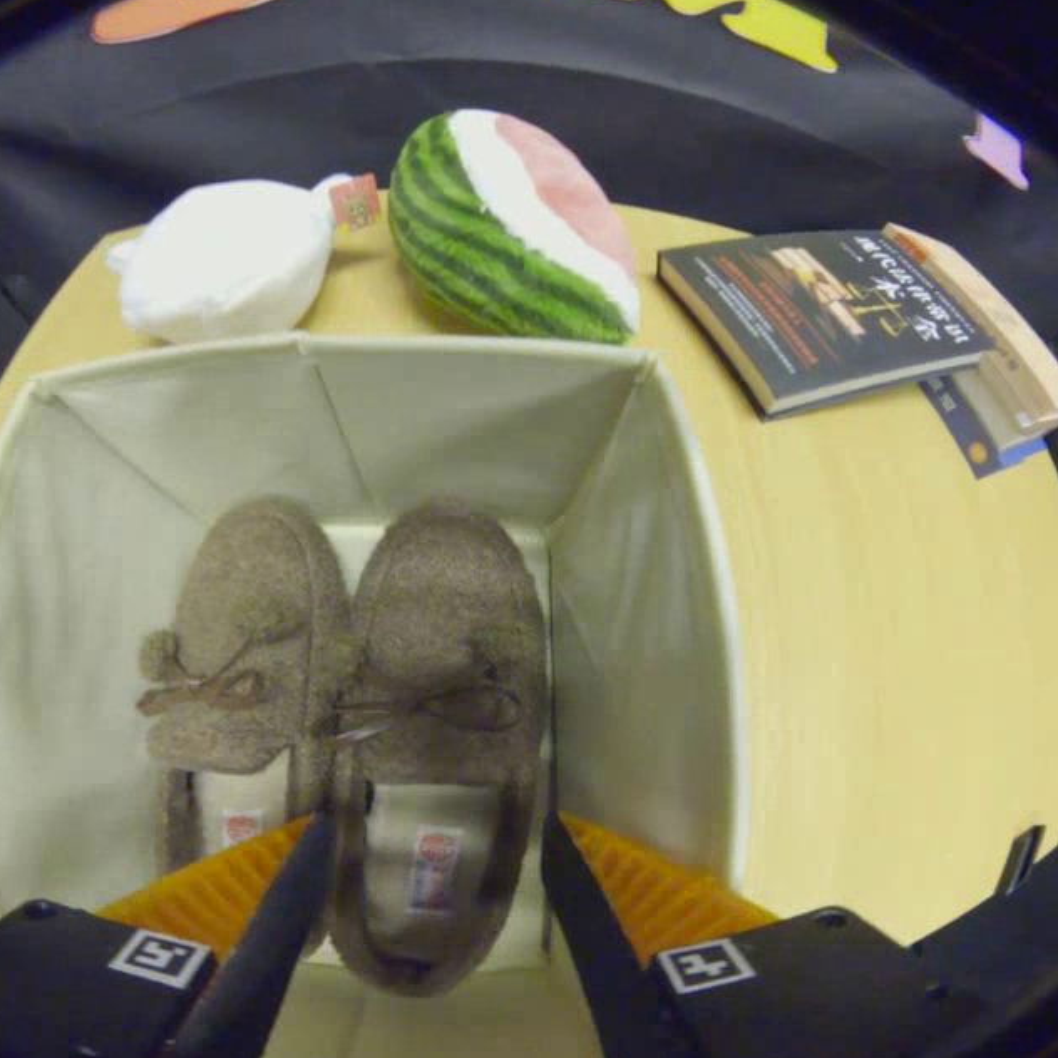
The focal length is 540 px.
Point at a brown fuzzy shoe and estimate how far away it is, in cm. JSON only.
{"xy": [439, 713], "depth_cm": 18.4}
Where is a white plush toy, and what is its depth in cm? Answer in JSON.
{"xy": [223, 261], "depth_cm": 23.7}
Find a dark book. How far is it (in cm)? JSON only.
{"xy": [834, 320], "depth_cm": 27.4}
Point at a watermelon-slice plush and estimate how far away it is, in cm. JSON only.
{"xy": [506, 225], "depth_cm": 22.1}
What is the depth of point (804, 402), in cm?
29.6
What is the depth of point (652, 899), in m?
0.089
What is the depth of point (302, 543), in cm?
21.0
